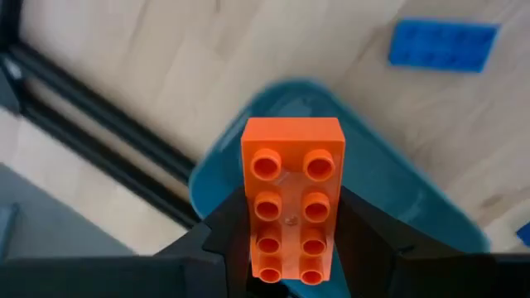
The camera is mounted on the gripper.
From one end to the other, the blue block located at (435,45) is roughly 6.7 cm.
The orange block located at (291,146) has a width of 3.0 cm.
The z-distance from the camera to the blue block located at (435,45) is 19.3 cm.
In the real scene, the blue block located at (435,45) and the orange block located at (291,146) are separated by 17.8 cm, point to point.
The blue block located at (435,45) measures 3.3 cm across.
